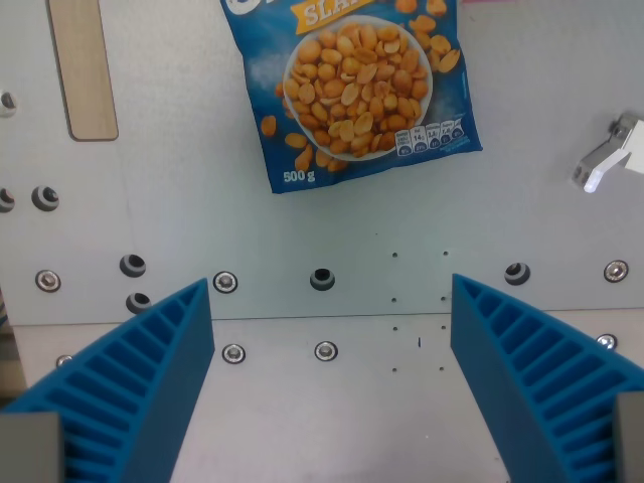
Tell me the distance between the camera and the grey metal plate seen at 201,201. Around 41.3 cm
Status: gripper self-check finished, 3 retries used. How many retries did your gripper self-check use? 3 retries
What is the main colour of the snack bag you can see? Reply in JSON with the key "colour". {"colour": "blue"}
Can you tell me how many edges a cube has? 12 edges
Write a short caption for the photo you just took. A gripper's view of a bag of nuts on a pale worktable.
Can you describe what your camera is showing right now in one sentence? A bag of nuts, a wooden piece and a shiny metal item lie on a pale surface dotted with holes and screws, with two ribbed gripper fingers in the lower corners.
